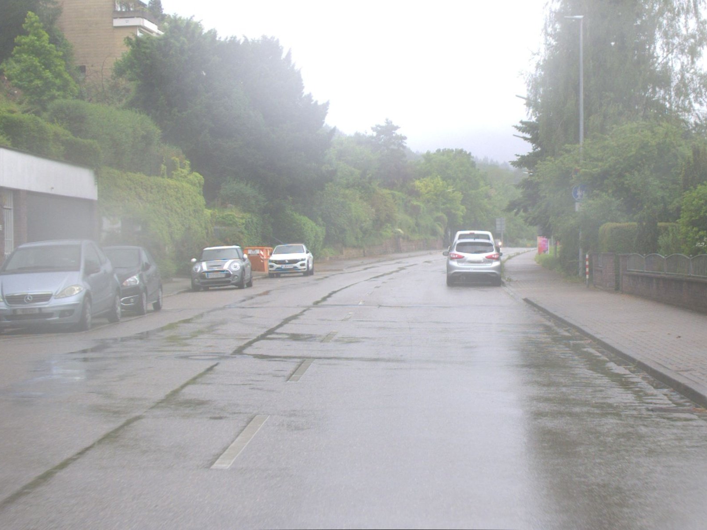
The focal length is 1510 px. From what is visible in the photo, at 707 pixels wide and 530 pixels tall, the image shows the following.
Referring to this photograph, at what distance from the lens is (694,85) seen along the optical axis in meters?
60.8

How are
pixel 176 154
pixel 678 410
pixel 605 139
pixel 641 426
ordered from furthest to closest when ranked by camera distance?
1. pixel 176 154
2. pixel 605 139
3. pixel 678 410
4. pixel 641 426

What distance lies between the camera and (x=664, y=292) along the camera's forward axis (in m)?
33.5

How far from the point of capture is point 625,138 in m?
49.8

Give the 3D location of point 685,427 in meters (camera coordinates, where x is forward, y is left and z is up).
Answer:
(12.40, -2.72, -1.33)

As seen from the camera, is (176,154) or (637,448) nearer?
(637,448)

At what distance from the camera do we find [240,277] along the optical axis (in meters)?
48.4

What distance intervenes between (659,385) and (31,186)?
80.8ft

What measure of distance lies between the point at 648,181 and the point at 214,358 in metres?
29.8

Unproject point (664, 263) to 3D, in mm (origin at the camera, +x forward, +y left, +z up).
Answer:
(34174, -7043, 41)

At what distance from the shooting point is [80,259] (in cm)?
2685

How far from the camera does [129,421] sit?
12.7m

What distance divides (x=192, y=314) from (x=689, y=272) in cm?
1012

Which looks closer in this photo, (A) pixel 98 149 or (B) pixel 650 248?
(B) pixel 650 248

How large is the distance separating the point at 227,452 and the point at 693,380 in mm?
6477

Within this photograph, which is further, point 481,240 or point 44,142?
point 481,240

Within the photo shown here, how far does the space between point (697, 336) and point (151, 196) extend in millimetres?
40900

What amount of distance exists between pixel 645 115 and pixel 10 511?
53818mm

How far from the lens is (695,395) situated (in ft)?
49.1

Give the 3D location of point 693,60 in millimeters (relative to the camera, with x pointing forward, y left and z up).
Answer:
(60485, -13641, 8134)

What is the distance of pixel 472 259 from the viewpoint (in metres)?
48.4

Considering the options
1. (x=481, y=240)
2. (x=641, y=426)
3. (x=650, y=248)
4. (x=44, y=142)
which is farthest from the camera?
(x=481, y=240)

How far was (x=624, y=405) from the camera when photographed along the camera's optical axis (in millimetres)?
14228
